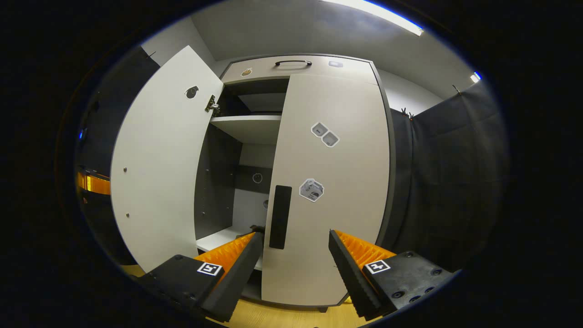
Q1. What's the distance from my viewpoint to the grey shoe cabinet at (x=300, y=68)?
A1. 0.341 m

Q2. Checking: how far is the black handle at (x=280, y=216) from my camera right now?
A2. 0.267 m

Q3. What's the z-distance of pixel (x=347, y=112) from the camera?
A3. 0.292 m

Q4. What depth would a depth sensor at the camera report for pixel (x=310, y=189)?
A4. 0.278 m

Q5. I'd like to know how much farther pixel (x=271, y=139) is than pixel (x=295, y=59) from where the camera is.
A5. 0.197 m

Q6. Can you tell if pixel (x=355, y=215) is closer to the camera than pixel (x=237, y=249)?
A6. Nope

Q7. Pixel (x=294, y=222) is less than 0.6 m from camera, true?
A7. Yep

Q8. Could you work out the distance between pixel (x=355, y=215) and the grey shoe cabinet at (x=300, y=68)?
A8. 0.471 m

